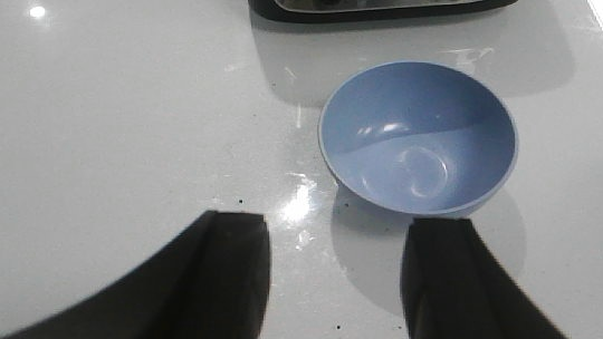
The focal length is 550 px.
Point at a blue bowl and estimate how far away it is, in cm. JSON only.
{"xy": [418, 137], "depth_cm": 43.0}
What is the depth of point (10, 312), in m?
0.354
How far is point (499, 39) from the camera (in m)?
0.510
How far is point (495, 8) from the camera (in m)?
0.512
